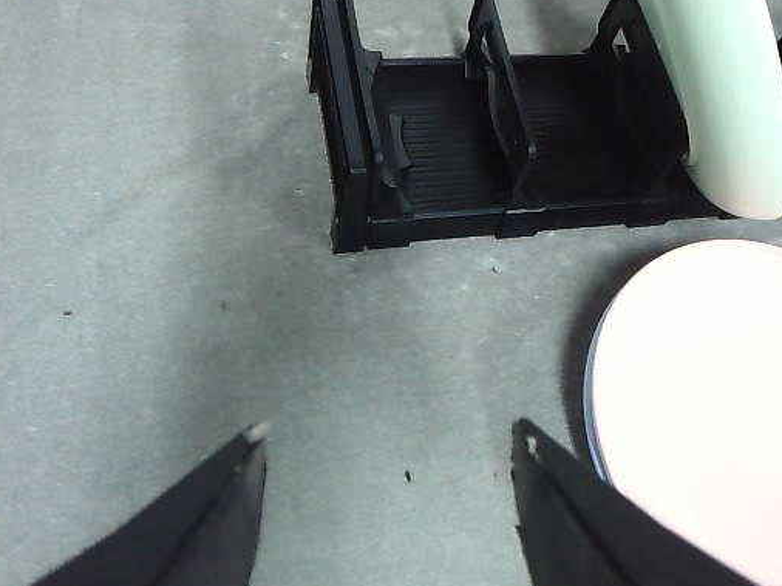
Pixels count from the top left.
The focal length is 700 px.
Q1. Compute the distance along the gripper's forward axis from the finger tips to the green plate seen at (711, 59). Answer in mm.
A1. Close to 184 mm.

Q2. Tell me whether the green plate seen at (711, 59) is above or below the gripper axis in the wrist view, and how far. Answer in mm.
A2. Jog 54 mm up.

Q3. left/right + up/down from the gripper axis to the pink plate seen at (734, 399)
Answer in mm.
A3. Move the gripper 180 mm right and 119 mm down.

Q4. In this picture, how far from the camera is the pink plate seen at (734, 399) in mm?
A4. 370 mm.

